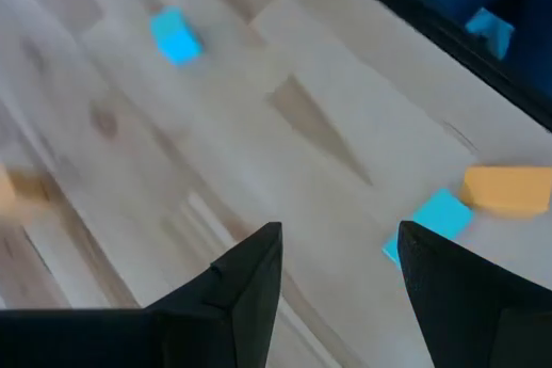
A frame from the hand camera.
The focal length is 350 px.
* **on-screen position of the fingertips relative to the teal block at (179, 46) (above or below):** Below.
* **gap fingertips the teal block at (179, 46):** 27 cm.
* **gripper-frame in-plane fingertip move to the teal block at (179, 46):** Left: 13 cm, up: 6 cm.
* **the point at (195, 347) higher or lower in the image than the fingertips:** Lower.
